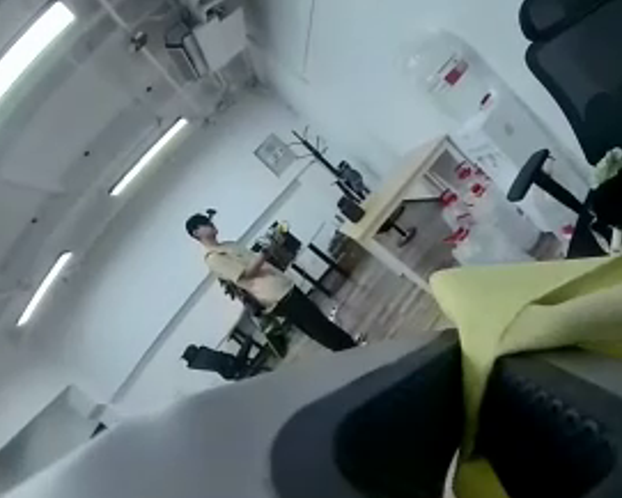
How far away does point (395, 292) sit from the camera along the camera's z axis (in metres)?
3.218

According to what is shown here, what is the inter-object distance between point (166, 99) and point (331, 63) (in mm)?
2411

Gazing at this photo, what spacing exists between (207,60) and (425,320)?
3.164 meters

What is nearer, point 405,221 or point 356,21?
point 356,21

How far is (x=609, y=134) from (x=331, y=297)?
427.8 centimetres

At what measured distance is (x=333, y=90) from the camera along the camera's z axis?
11.051 feet

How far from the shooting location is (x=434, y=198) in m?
3.757

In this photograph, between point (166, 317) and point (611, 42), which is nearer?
point (611, 42)

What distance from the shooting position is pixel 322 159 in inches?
150.02

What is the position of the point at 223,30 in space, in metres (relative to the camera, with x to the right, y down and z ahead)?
(-0.962, -1.953, 3.025)

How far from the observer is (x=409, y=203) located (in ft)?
14.998

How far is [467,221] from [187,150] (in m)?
4.649

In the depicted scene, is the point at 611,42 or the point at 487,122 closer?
the point at 611,42

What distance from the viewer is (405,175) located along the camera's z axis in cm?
252.3

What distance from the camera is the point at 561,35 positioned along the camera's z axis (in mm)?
786

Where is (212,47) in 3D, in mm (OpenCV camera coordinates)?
(-1083, -1856, 3173)

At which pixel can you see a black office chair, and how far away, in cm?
(611, 74), 70.4 cm

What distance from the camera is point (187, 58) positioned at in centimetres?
316.3
